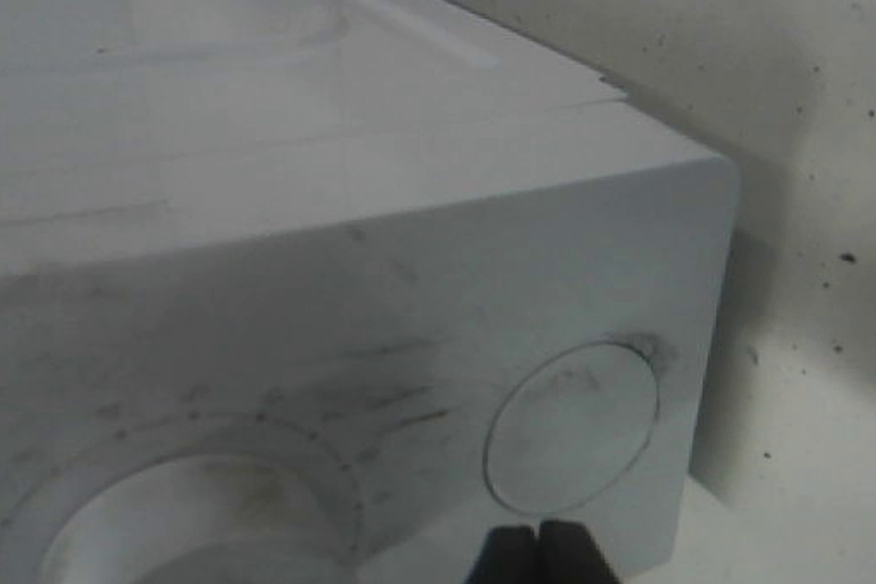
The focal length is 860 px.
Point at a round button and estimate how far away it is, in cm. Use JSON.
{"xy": [571, 431], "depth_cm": 14.4}
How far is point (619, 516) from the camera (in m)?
0.164
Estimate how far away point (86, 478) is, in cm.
10.4
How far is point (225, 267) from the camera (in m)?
0.100
